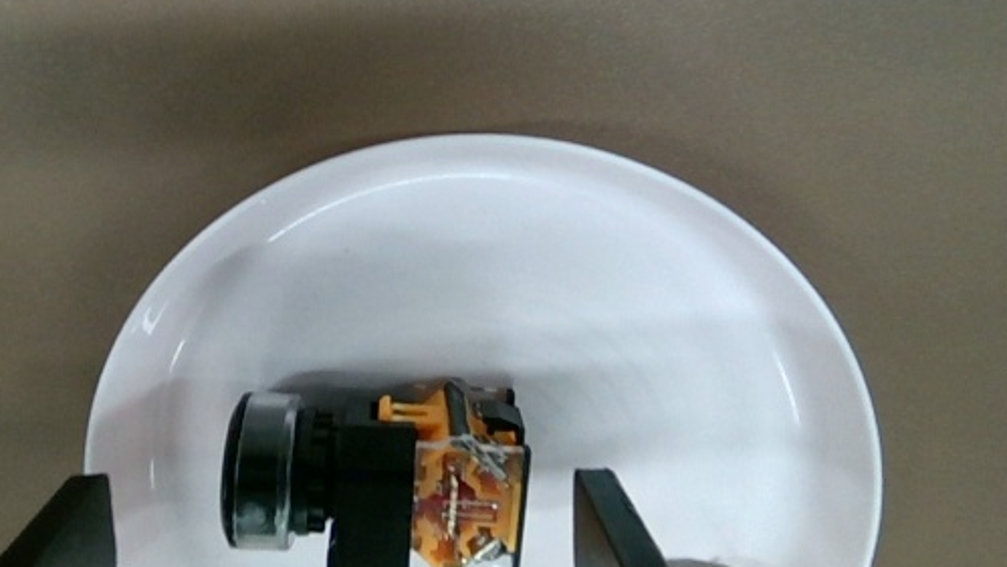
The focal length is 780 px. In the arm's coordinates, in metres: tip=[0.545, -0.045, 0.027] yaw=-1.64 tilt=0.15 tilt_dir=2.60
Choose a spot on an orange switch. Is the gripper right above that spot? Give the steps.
Orange switch: at (380, 491)
Going straight down, the gripper lands at: (346, 467)
Offset right in the image: about 0.007 m
Offset up in the image: about -0.006 m
Image right, in the arm's axes = (cos(yaw), sin(yaw)) = (cos(-1.64), sin(-1.64)) = (-0.069, -0.998)
Image up, in the arm's axes = (-sin(yaw), cos(yaw)) = (0.998, -0.069)
Move = offset right * image right + offset up * image up = 0.007 * (-0.069, -0.998) + (-0.006) * (0.998, -0.069) = (-0.006, -0.007) m
Target = tip + move = (0.545, -0.045) + (-0.006, -0.007) = (0.539, -0.052) m
Length of the move = sqrt((-0.006)^2 + (-0.007)^2) = 0.009 m
Lined up (within 0.02 m)? 0.009 < 0.02, so yes
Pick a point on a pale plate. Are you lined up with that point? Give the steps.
Pale plate: at (553, 257)
Going straight down, the gripper lands at: (346, 467)
Offset right in the image: about 0.046 m
Offset up in the image: about 0.039 m
Image right, in the arm's axes = (cos(yaw), sin(yaw)) = (cos(-1.64), sin(-1.64)) = (-0.069, -0.998)
Image up, in the arm's axes = (-sin(yaw), cos(yaw)) = (0.998, -0.069)
Move = offset right * image right + offset up * image up = 0.046 * (-0.069, -0.998) + 0.039 * (0.998, -0.069) = (0.036, -0.049) m
Target = tip + move = (0.545, -0.045) + (0.036, -0.049) = (0.581, -0.094) m
Length of the move = sqrt(0.036^2 + (-0.049)^2) = 0.061 m
Lined up (within 0.02 m)? 0.061 >= 0.02, so no
